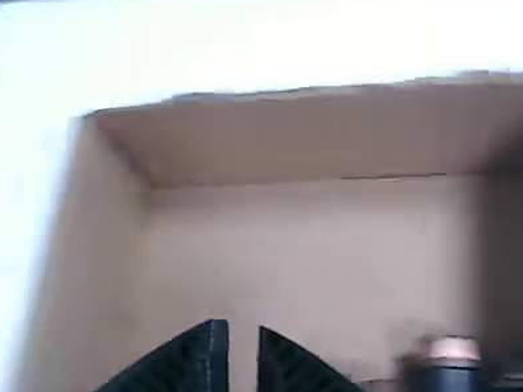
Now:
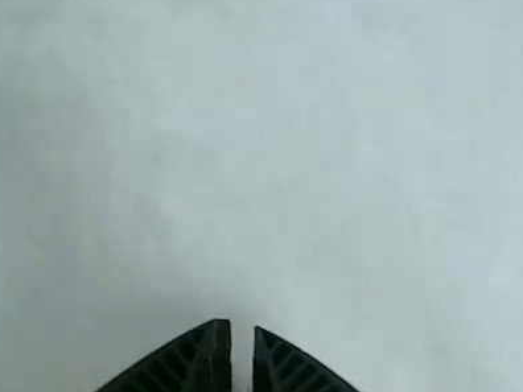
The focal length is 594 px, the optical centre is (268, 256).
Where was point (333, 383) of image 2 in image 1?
on the gripper
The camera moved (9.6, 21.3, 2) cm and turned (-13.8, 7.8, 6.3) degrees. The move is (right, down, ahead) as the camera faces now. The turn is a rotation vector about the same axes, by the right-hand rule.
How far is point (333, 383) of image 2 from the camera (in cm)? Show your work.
Match in image 1: it moves with the camera, so can't triangulate
Estimated depth ≈ 11.1 cm
